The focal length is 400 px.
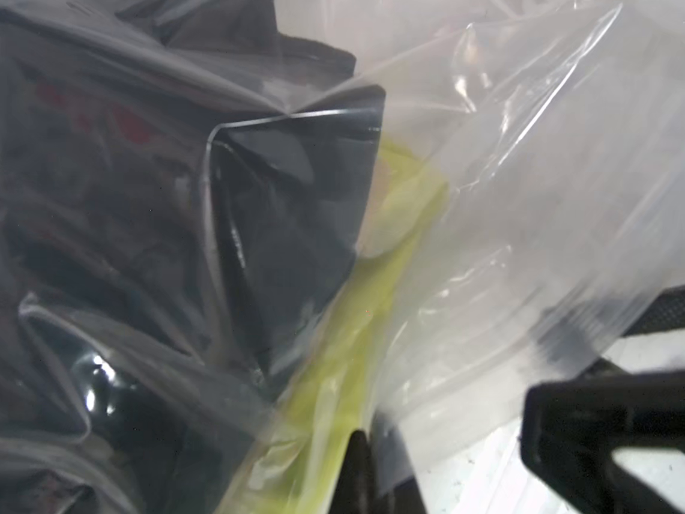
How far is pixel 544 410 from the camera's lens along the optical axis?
72 mm

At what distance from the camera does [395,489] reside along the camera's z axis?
0.253 ft

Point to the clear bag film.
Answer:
(546, 163)

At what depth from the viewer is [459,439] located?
19.9 centimetres

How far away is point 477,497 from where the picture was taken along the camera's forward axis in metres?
0.199

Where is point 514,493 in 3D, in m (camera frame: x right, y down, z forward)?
(0.082, 0.104, 0.197)

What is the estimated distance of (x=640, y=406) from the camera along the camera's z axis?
63 mm

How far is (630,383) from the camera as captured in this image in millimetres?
64

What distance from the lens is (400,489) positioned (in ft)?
0.252

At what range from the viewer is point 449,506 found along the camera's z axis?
201mm
